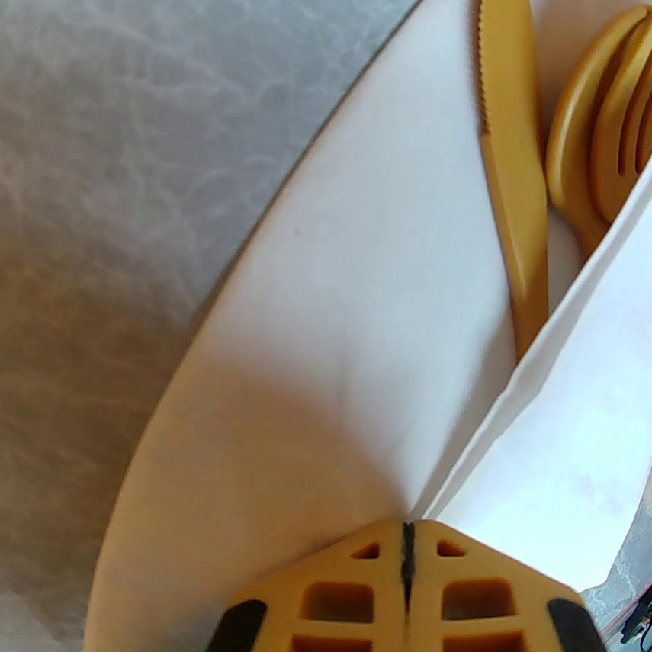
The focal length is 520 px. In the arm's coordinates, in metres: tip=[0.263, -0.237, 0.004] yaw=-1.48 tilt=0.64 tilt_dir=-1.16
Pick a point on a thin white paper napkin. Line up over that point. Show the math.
Thin white paper napkin: pixel (374, 298)
Spot straight below the gripper: (366, 514)
Gap right in the image ≈ -0.003 m
Gap up in the image ≈ 0.045 m
Image right, in the arm's axes = (cos(yaw), sin(yaw)) = (cos(-1.48), sin(-1.48)) = (0.091, -0.996)
Image up, in the arm's axes = (-sin(yaw), cos(yaw)) = (0.996, 0.091)
Move = gap right × image right + gap up × image up = -0.003 × (0.091, -0.996) + 0.045 × (0.996, 0.091) = (0.045, 0.007) m
Goal = tip + move = (0.263, -0.237) + (0.045, 0.007) = (0.308, -0.230) m
Length of the move = √(0.045² + 0.007²) = 0.046 m
Lined up already (within 0.02 m)? 0.046 ≥ 0.02, so no
